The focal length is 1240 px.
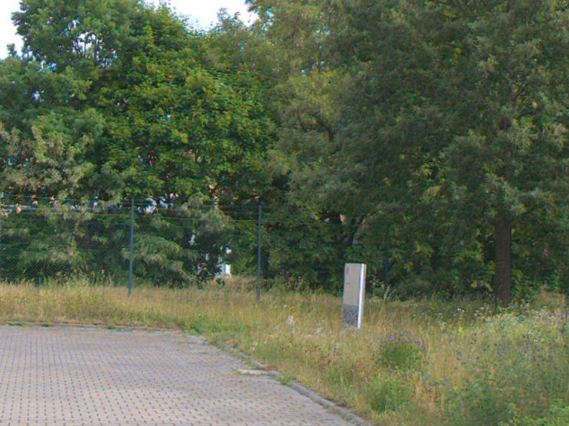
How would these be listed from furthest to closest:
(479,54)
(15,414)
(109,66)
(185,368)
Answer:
(109,66) → (479,54) → (185,368) → (15,414)

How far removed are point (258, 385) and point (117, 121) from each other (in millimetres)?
27729

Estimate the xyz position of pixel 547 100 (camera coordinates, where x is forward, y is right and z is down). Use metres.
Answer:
(24.87, 5.03, -2.08)

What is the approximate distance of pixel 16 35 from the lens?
42556 millimetres

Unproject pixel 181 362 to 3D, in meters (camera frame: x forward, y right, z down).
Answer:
(16.44, -1.36, 1.91)

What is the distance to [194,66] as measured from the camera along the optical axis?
41.8 m

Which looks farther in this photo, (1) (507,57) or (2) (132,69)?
(2) (132,69)

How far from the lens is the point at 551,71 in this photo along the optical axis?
90.8ft

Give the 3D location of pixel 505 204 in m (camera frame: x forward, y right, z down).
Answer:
(24.62, 4.22, -0.15)

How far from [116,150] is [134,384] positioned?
86.8ft

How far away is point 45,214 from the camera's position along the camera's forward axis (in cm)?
3981

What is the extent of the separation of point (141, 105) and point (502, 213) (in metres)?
18.6

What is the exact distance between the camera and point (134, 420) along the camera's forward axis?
36.3ft

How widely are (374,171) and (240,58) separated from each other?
1568 centimetres

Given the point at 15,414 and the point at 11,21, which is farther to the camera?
the point at 11,21

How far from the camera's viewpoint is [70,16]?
40959 mm

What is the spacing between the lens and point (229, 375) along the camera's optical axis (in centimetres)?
1480

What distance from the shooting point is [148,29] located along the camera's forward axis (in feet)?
137

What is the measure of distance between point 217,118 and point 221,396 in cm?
2737

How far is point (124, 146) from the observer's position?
40.0 metres

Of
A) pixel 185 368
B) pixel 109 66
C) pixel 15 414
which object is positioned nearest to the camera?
pixel 15 414

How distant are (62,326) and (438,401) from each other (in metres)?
12.3

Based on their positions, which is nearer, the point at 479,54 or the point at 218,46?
the point at 479,54
